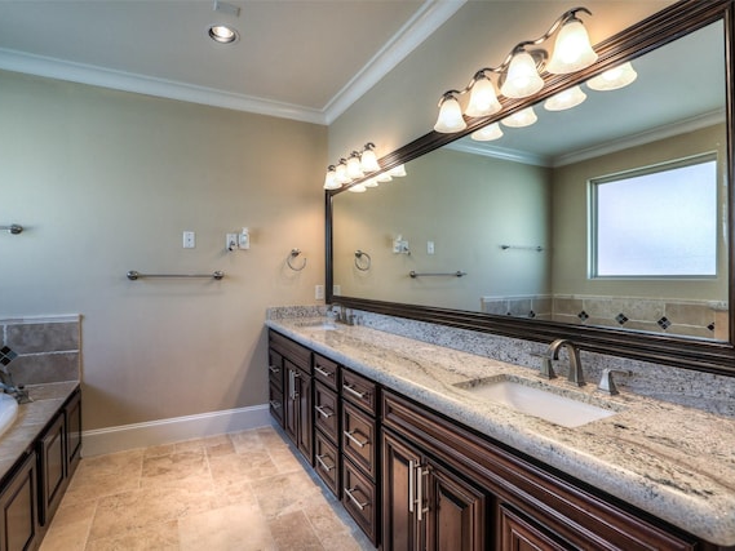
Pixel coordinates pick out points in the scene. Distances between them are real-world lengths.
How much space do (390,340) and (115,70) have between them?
8.18 feet

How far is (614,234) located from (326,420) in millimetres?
1528

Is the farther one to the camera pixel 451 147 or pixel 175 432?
pixel 175 432

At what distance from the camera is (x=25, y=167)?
92.5 inches

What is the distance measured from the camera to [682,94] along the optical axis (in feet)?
3.76

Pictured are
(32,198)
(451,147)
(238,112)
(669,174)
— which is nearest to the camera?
(669,174)

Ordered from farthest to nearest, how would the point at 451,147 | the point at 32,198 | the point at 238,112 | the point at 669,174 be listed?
the point at 238,112, the point at 32,198, the point at 451,147, the point at 669,174

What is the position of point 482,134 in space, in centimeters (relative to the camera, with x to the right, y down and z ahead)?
(51, -63, 177)

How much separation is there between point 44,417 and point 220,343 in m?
1.15

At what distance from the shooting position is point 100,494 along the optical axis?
2.10m

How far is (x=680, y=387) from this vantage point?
112cm

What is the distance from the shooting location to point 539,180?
5.16 ft

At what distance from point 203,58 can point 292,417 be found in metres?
2.33

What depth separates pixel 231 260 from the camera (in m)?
2.92

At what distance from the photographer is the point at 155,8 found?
6.26ft

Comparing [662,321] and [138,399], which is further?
[138,399]

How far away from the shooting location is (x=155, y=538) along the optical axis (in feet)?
5.80

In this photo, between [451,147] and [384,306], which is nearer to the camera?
[451,147]

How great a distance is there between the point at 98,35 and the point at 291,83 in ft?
3.70

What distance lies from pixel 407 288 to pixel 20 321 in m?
2.40

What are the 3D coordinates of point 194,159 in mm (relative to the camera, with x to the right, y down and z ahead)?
(-1270, -851, 2808)

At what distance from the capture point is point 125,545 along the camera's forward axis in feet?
5.64

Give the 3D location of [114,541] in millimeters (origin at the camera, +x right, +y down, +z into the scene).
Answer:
(-1161, 1219, 1743)
